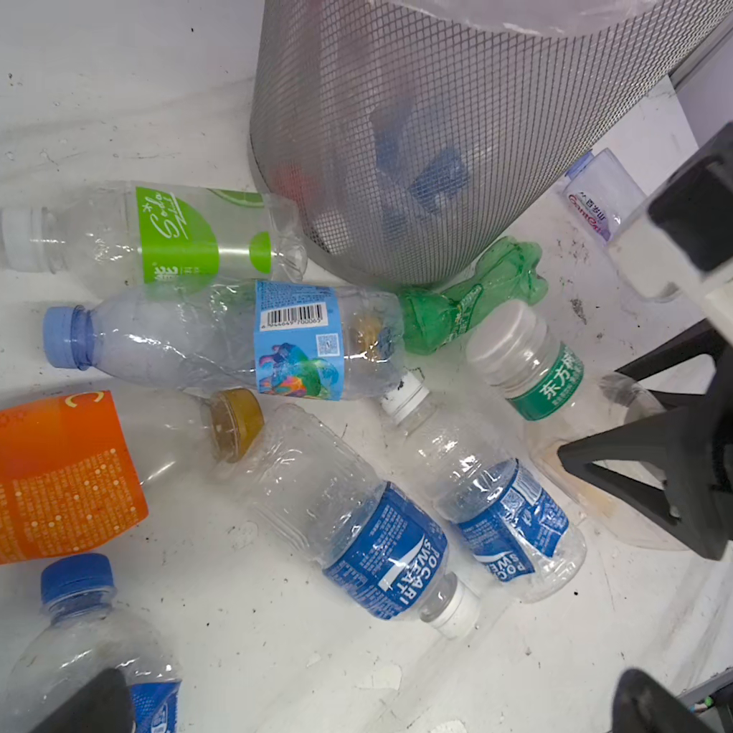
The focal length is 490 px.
Would denying that the bright-labelled bottle seen at (96, 637) is to the left of the yellow cap seen at (234, 407) be a mistake? Yes
To widen the gap between the yellow cap seen at (234, 407) and the bright-labelled bottle seen at (96, 637) by nudging only the bright-labelled bottle seen at (96, 637), which side of the bright-labelled bottle seen at (96, 637) do you touch, left or right, in the camera's view? Right
Suppose the wrist-camera picture is spun 180 degrees. Of the bright-labelled bottle seen at (96, 637) or the yellow cap seen at (234, 407), which ends up closer to the image's top? The bright-labelled bottle
